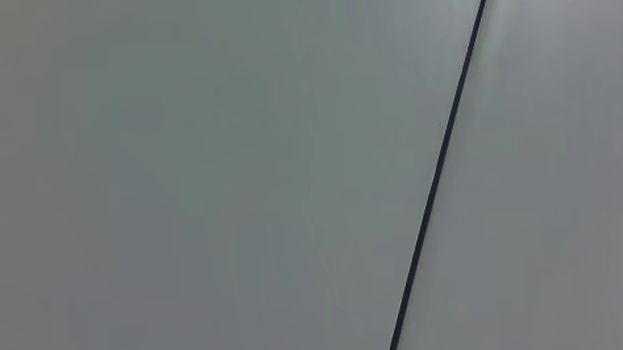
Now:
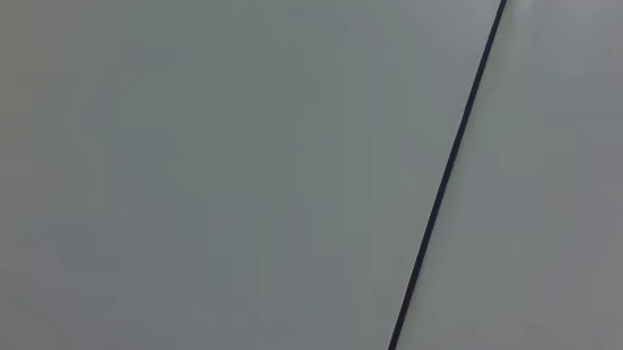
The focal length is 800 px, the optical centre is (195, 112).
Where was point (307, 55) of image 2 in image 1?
[283, 111]
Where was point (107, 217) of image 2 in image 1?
[92, 281]
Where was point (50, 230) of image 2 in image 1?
[36, 297]
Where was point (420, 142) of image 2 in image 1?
[396, 194]
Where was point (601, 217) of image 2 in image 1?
[574, 262]
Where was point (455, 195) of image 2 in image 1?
[432, 245]
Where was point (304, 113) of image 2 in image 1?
[283, 169]
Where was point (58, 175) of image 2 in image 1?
[42, 240]
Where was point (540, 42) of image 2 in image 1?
[507, 91]
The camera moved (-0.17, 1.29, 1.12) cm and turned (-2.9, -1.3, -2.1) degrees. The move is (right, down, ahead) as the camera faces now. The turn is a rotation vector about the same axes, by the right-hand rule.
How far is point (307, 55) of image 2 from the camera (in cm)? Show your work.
In image 1: (283, 111)
Lens distortion: small
Without the rotation = (283, 111) rotated by (2.9, 1.3, 2.1) degrees = (302, 74)
Shift in y = 74 - 55 = 19 px
Pixels from centre = 74 - 112 = -38 px
Depth = (focal length * move down - pixels from centre * move ahead) / shift = (800 * 1.29 - (-38) * 1.12) / 19 = (1032 - (-42.56)) / 19 = 1074.56 / 19 = 56.6 cm
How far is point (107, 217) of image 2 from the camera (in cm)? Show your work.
In image 1: (92, 281)
Lens distortion: small
Without the rotation = (92, 281) rotated by (2.9, 1.3, 2.1) degrees = (106, 235)
Shift in y = 235 - 217 = 18 px
Pixels from centre = 235 - 112 = 123 px
Depth = (focal length * move down - pixels from centre * move ahead) / shift = (800 * 1.29 - 123 * 1.12) / 18 = (1032 - 137.76) / 18 = 894.24 / 18 = 49.7 cm
